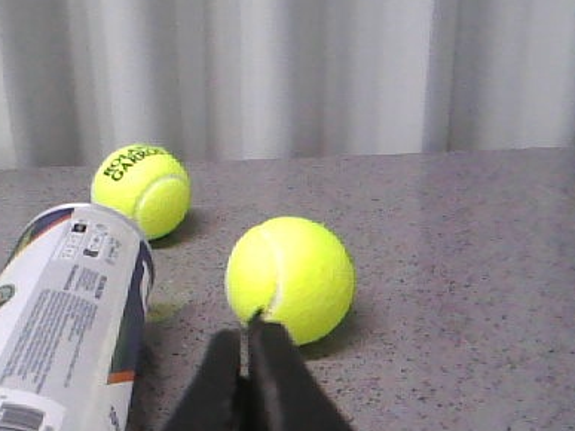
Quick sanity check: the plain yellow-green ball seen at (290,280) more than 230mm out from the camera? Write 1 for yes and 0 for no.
1

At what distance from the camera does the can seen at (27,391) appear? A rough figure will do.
roughly 242mm

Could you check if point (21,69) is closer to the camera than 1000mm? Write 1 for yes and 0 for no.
1

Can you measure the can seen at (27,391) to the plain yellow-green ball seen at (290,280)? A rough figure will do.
roughly 150mm

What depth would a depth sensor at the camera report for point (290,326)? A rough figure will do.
roughly 367mm

